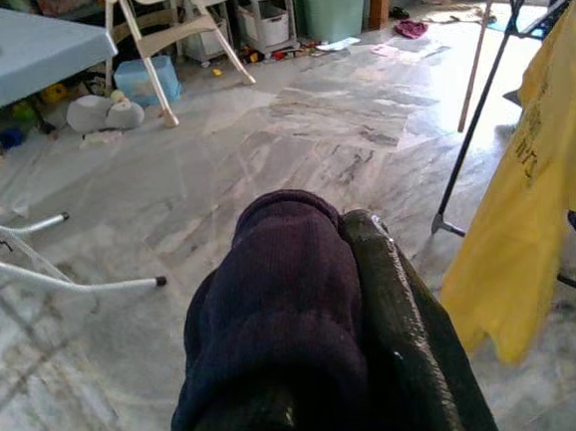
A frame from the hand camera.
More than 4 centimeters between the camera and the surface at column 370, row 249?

yes

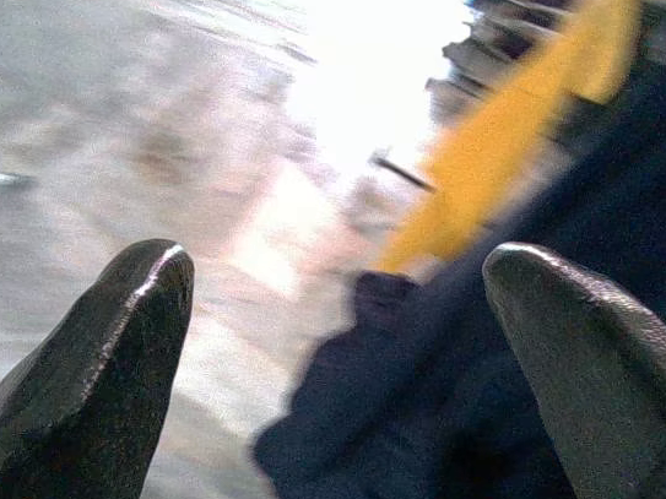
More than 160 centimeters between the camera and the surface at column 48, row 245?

no

